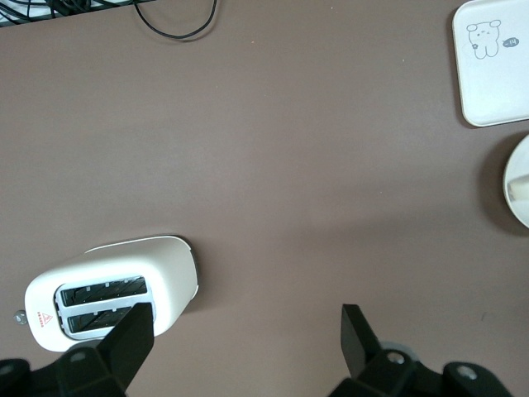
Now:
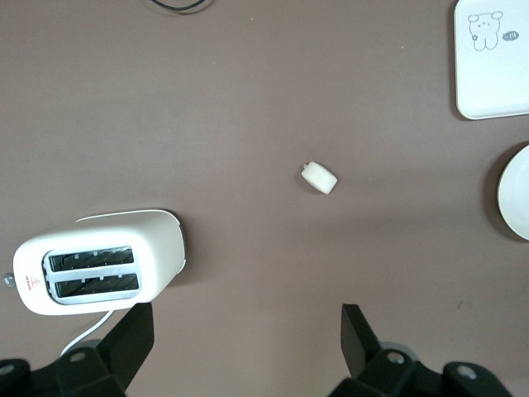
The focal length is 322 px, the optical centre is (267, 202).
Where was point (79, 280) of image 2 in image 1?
[92, 314]
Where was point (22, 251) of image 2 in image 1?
[34, 286]
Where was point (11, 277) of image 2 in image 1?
[22, 314]
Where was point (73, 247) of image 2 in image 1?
[84, 280]
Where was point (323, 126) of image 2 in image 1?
[330, 142]
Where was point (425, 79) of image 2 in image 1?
[429, 90]
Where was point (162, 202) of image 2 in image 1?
[172, 227]
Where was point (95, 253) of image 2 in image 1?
[107, 284]
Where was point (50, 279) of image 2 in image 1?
[62, 314]
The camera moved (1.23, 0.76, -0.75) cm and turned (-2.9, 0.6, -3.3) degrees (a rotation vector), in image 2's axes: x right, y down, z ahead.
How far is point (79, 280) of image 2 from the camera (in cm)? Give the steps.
In image 1: (92, 314)
Lens distortion: small
Corrected for the turn = (92, 314) rotated by (2.9, -0.6, 3.3) degrees = (85, 286)
Disparity in x = 85 - 79 = 6 px, too small to triangulate
Depth by eye ~ 50.8 cm
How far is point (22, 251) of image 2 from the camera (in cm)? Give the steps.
In image 1: (34, 286)
Lens distortion: small
Corrected for the turn = (34, 286) rotated by (2.9, -0.6, 3.3) degrees = (27, 256)
Disparity in x = 27 - 22 = 5 px, too small to triangulate
Depth by eye ~ 46.4 cm
